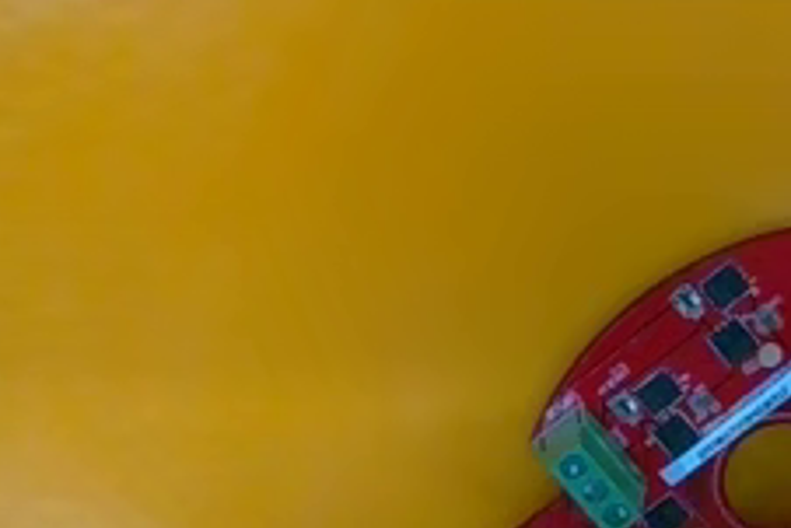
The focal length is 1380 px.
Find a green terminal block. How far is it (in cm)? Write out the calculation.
Location: (586, 459)
Opposite edges: (553, 424), (636, 519)
Span in the image = sqrt((636 - 553)**2 + (519 - 424)**2) = 126 px
Real span ~ 2.0 cm
Depth = focal length * real span / span in the image = 1380 * 2.0 / 126 = 21.9 cm
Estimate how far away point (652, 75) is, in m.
0.197
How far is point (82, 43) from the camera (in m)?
0.191
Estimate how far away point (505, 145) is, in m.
0.200
